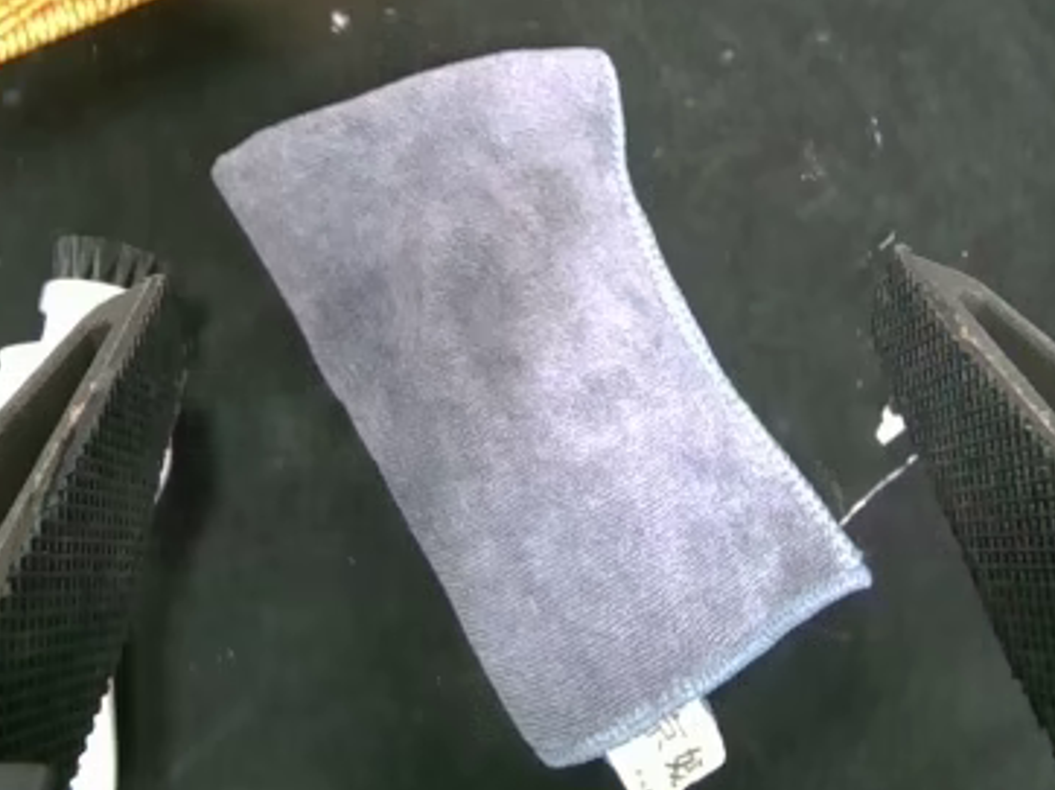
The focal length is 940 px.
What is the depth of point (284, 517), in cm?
23.4
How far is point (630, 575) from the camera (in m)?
0.224
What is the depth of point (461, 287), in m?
0.228
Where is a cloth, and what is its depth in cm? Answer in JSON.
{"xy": [633, 546], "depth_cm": 22.7}
